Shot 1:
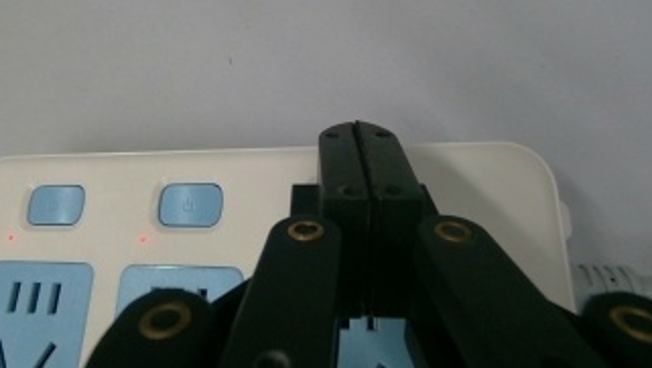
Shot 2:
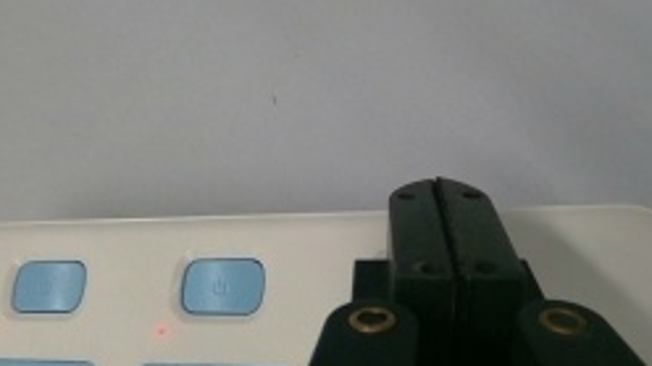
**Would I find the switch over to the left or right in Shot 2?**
Left.

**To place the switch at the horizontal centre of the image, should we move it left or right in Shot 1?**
Right.

